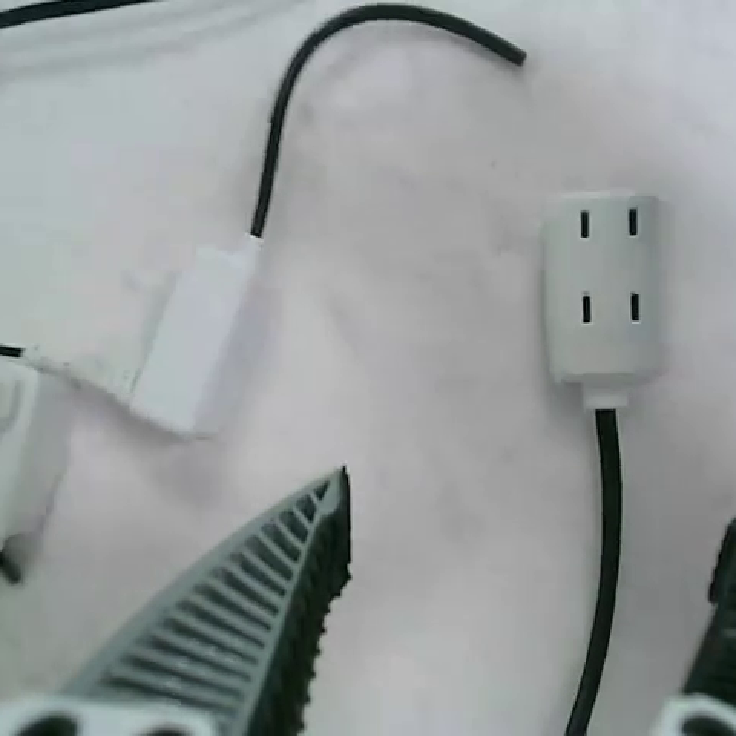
measured depth of the plug at (601, 279): 19.0 cm
the plug at (601, 279) real-world length: 5.9 cm
estimated width of the plug at (601, 279): 3.0 cm
